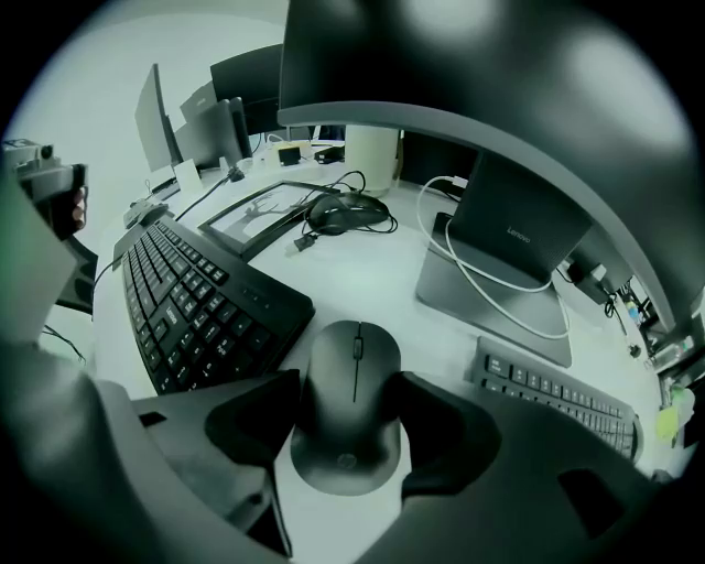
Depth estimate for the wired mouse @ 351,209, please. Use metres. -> roughly 0.196 m
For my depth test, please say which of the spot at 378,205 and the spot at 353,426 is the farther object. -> the spot at 378,205
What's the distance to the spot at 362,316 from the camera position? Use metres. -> roughly 0.139 m
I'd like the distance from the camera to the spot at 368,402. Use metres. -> roughly 0.076 m
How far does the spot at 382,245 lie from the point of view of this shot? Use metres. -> roughly 0.196 m
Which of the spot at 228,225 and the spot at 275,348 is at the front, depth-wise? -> the spot at 275,348
